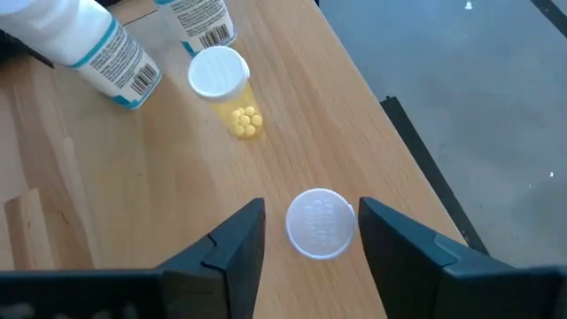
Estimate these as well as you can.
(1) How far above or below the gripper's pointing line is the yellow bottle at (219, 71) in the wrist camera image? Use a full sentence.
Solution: On the wrist cam picture, the yellow bottle at (219, 71) is away from where the fingers aim, vertically, by 4.8 cm up.
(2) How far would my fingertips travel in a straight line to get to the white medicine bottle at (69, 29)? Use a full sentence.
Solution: Measured from the fingertips, the white medicine bottle at (69, 29) is 14.5 cm away.
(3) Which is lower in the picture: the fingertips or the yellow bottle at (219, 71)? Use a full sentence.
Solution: The fingertips are lower in the picture.
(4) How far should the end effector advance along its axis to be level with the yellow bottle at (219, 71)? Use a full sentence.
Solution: Ignoring sideways offset, the yellow bottle at (219, 71) is ahead of the fingertips along the approach axis by 3.7 cm.
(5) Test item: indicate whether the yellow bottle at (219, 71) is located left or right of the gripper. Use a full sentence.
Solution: Relative to the end effector, the yellow bottle at (219, 71) falls on the left.
